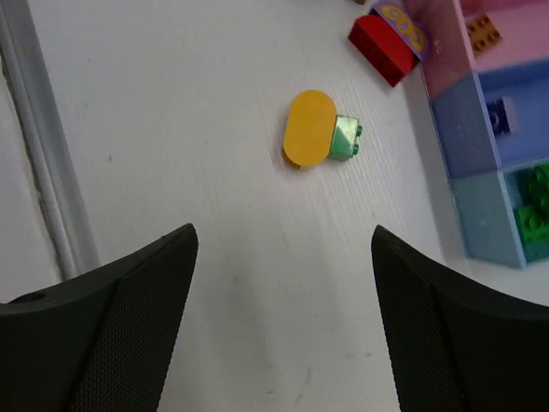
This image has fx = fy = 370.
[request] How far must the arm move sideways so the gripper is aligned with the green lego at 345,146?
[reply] right 0.044 meters
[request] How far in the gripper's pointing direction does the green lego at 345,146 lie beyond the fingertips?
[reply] ~0.137 meters
